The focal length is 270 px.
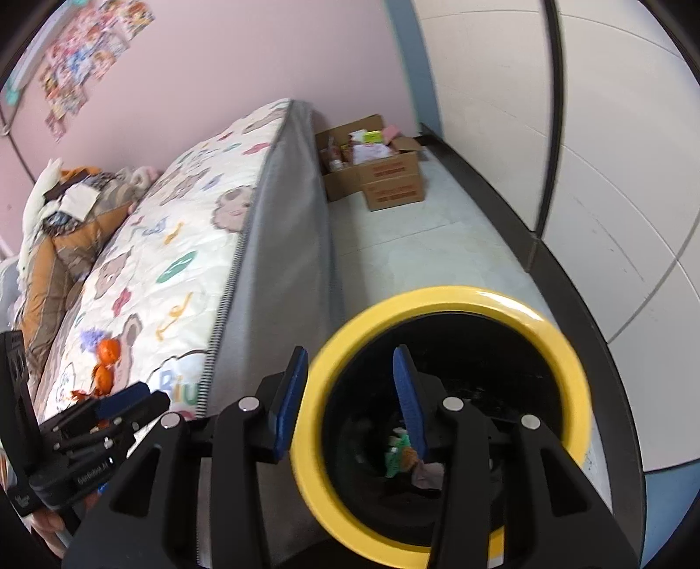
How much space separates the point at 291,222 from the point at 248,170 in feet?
0.68

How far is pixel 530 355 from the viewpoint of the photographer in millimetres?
225

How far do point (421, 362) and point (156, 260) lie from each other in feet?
1.81

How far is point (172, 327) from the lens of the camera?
0.31 m

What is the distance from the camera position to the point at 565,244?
53.2 centimetres

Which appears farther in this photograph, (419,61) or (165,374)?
(419,61)

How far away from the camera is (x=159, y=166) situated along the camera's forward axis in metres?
1.33

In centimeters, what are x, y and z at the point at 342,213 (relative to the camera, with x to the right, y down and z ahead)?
(-4.4, -34.8, 129.8)

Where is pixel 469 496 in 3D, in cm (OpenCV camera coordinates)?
(2.7, 4.9, 4.3)

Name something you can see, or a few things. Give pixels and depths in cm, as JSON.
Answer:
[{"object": "floor", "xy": [416, 244], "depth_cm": 104.8}, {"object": "yellow-rimmed bin", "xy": [501, 365], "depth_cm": 27.5}]

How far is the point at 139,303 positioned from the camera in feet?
1.28

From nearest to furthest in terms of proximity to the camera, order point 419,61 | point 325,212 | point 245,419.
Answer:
point 245,419 → point 325,212 → point 419,61

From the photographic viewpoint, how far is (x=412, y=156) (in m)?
1.03

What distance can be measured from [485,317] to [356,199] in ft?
3.94

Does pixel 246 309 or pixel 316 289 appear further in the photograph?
pixel 316 289

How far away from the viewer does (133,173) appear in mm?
1154

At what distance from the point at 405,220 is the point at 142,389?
113.0cm

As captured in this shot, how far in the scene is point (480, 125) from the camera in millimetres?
736
